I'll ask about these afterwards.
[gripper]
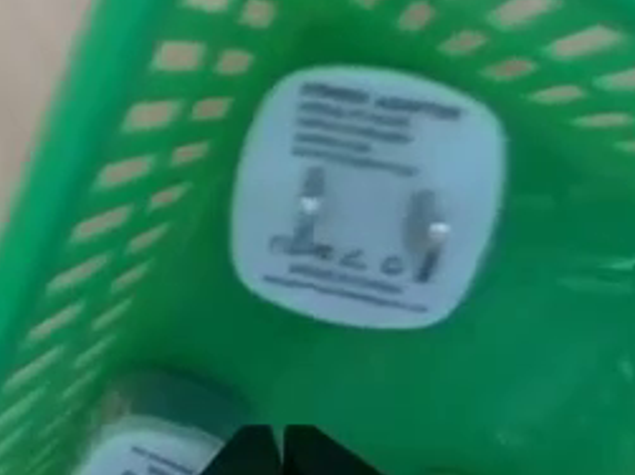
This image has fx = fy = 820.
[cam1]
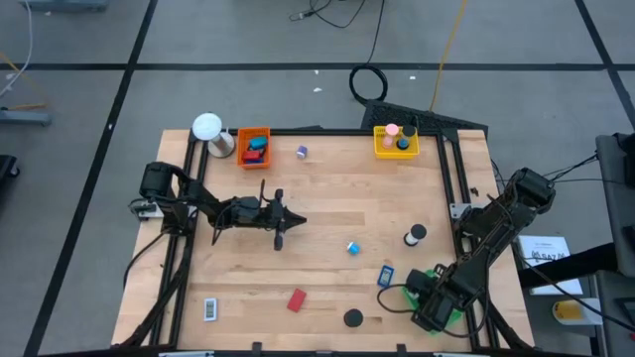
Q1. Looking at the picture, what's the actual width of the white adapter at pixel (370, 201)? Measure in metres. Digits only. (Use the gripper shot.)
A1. 0.030

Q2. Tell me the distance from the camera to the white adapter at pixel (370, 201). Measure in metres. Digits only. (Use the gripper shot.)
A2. 0.091

